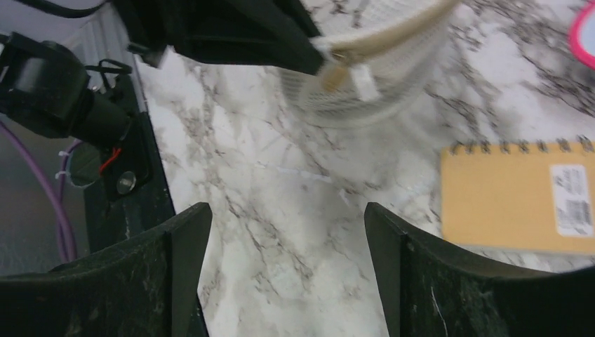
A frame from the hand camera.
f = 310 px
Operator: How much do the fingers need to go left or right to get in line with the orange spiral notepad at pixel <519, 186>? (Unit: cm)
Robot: About 17.1cm right.
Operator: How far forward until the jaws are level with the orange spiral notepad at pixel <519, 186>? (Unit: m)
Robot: Around 0.051m to go.
